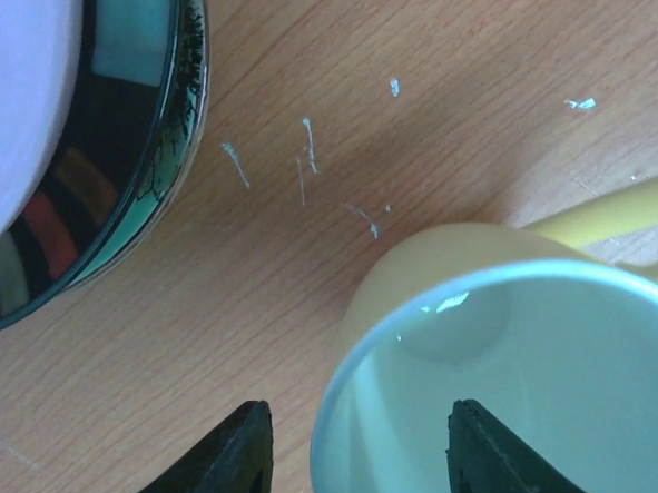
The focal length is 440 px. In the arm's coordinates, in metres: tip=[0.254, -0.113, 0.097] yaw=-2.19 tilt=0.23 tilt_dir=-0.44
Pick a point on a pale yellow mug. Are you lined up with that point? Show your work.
Pale yellow mug: pixel (615, 397)
Where the gripper would land: (358, 427)
Gap right in the image ≈ 0.062 m
Gap up in the image ≈ 0.000 m
Image right, in the arm's axes = (cos(yaw), sin(yaw)) = (cos(-2.19), sin(-2.19)) = (-0.580, -0.814)
Image up, in the arm's axes = (-sin(yaw), cos(yaw)) = (0.814, -0.580)
Move = gap right × image right + gap up × image up = 0.062 × (-0.580, -0.814) + 0.000 × (0.814, -0.580) = (-0.036, -0.050) m
Target = tip + move = (0.254, -0.113) + (-0.036, -0.050) = (0.218, -0.163) m
Distance to move = √((-0.036)² + (-0.050)²) = 0.062 m
Lined up (within 0.02 m)? 0.062 ≥ 0.02, so no
